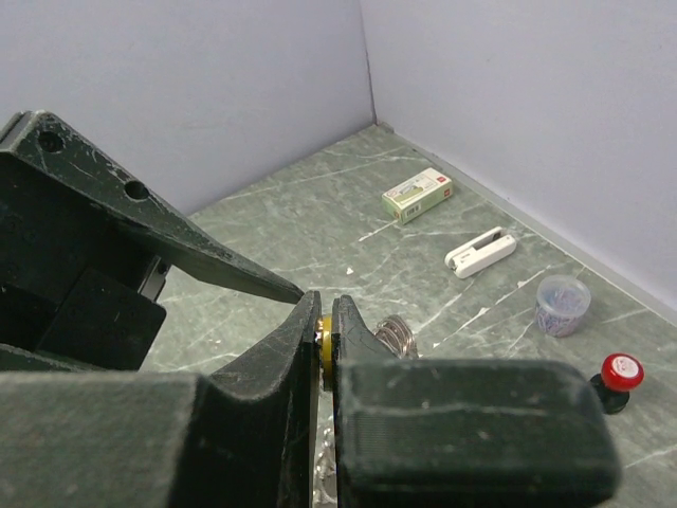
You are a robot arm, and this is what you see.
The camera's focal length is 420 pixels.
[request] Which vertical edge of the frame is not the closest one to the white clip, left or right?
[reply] left
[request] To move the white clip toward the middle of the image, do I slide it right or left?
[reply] left
